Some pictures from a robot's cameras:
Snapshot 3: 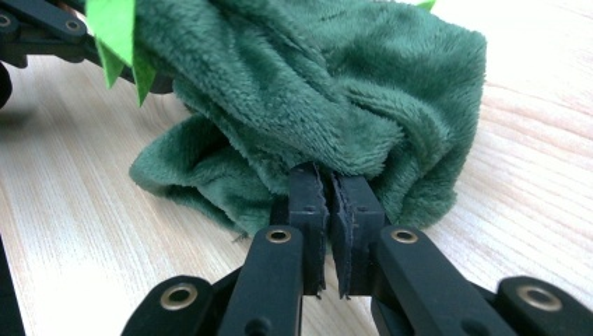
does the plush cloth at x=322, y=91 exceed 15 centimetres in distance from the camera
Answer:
no
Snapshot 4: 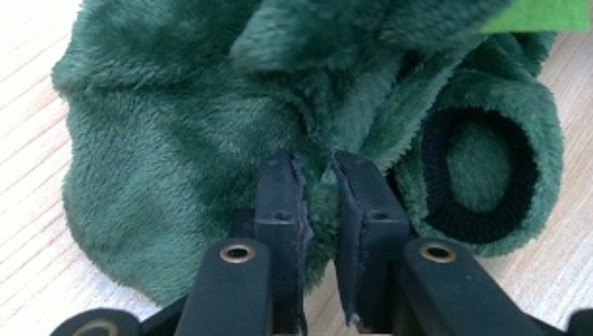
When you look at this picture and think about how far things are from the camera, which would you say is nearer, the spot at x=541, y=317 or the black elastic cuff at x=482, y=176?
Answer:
the black elastic cuff at x=482, y=176
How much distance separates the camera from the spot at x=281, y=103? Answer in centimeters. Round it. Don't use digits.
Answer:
eleven centimetres
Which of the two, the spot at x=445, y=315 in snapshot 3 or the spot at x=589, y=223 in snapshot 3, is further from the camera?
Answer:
the spot at x=589, y=223 in snapshot 3
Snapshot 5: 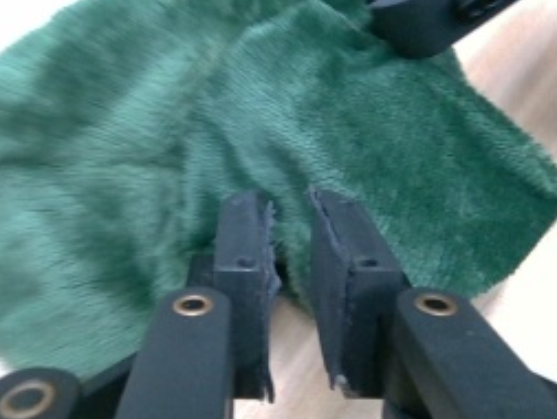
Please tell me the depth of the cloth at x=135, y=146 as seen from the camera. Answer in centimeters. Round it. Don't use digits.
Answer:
fourteen centimetres
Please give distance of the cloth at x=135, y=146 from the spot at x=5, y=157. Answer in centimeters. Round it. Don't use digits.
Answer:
four centimetres
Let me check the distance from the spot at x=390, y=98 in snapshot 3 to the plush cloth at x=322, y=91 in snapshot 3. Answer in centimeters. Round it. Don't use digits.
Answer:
two centimetres
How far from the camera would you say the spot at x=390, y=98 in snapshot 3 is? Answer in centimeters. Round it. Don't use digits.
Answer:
nine centimetres
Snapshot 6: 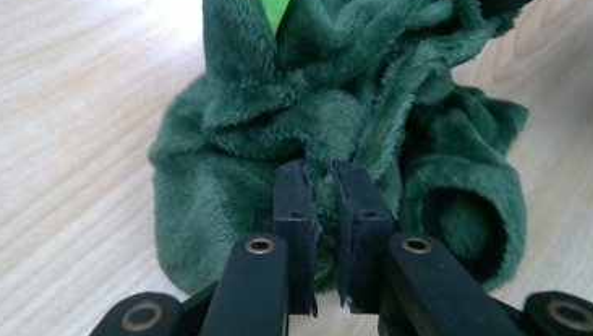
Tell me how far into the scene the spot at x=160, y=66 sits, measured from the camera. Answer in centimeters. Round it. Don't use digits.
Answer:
twenty centimetres
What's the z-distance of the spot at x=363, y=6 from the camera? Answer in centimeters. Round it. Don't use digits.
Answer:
twelve centimetres
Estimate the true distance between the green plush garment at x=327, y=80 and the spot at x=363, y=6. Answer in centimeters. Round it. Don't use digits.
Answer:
three centimetres
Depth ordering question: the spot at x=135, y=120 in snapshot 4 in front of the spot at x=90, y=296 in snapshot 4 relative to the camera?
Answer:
yes
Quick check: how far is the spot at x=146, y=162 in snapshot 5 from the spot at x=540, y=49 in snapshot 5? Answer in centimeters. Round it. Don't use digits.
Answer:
twenty centimetres
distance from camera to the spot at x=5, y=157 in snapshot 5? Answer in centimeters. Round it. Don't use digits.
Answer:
fourteen centimetres
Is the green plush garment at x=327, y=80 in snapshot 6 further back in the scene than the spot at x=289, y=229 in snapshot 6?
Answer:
yes
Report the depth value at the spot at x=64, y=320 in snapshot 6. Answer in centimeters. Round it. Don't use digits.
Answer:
fourteen centimetres
